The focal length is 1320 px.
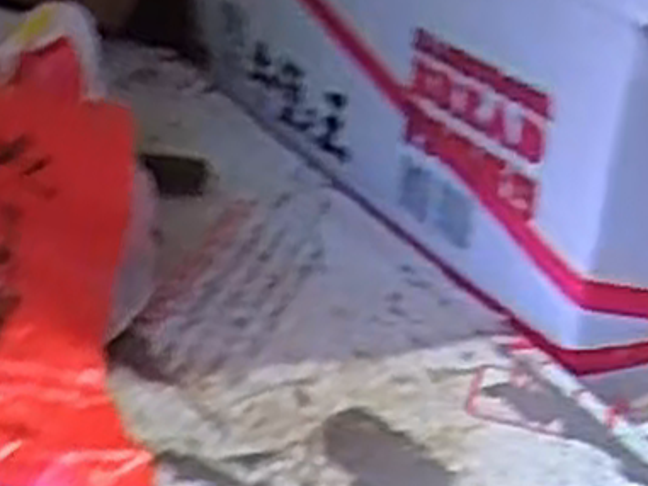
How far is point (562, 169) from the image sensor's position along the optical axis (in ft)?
2.505

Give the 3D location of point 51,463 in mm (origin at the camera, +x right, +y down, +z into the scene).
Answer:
(-141, 115, 677)

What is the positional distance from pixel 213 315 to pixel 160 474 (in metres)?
0.137

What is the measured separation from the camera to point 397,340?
0.800 meters

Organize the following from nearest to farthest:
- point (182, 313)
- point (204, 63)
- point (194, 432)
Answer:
point (194, 432) < point (182, 313) < point (204, 63)

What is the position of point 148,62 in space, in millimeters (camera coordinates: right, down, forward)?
(-122, -127, 926)

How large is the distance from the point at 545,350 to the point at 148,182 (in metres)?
0.263

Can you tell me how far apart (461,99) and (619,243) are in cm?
13.0

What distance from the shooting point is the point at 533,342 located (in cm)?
81.1

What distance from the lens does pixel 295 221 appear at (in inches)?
33.93

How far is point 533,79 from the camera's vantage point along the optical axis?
2.491 ft

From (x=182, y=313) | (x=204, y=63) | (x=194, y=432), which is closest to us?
(x=194, y=432)

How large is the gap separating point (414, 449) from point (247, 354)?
11.3cm

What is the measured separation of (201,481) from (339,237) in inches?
8.43

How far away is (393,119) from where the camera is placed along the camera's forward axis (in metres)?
0.852

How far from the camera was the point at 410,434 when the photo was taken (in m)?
0.746

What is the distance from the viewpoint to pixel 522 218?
2.673 ft

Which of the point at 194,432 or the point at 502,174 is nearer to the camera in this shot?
the point at 194,432

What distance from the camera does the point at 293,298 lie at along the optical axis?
815mm

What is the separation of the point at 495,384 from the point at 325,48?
0.252 m

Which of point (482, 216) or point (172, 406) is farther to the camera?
point (482, 216)

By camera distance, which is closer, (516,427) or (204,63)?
(516,427)

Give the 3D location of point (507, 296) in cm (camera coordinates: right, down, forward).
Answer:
(11.0, 3.3, 83.5)
